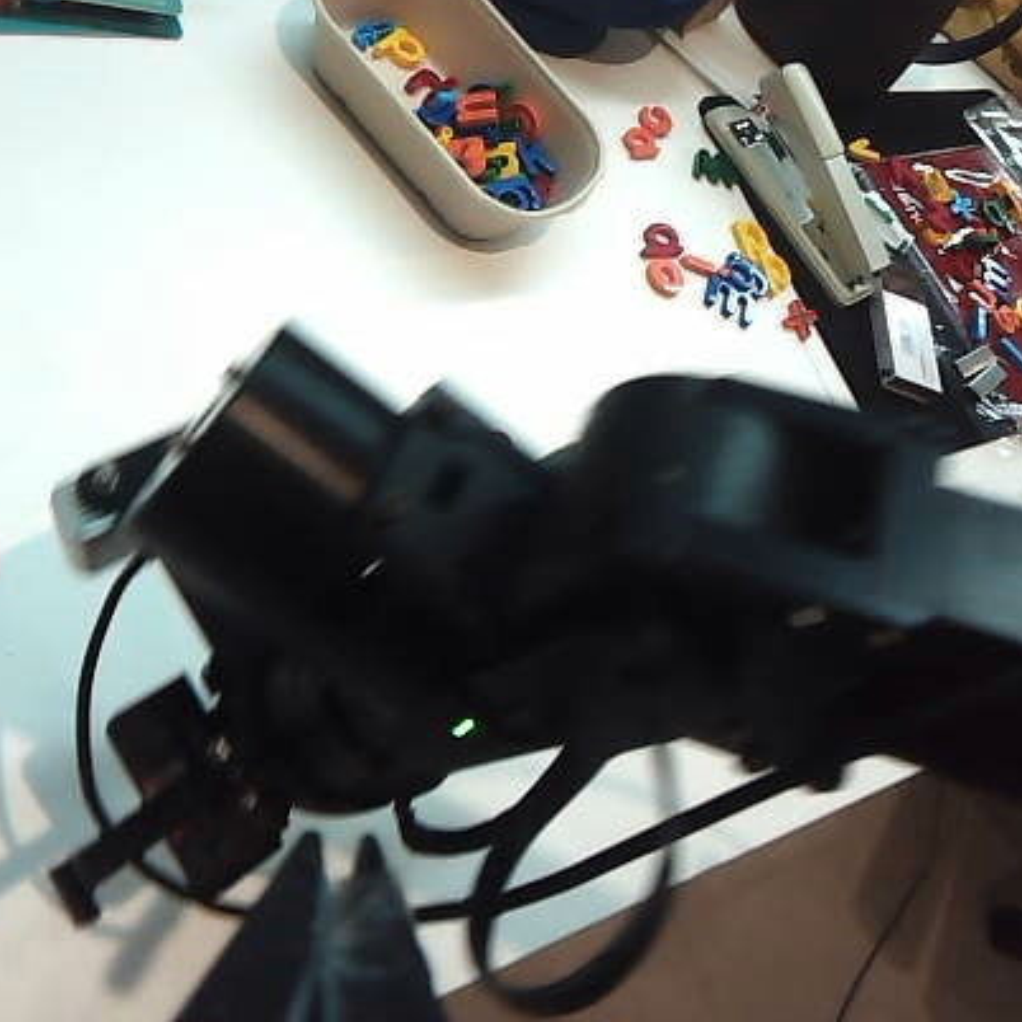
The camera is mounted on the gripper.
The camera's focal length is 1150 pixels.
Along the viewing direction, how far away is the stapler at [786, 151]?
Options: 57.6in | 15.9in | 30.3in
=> 30.3in
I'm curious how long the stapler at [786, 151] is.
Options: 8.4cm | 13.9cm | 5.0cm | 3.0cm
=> 13.9cm
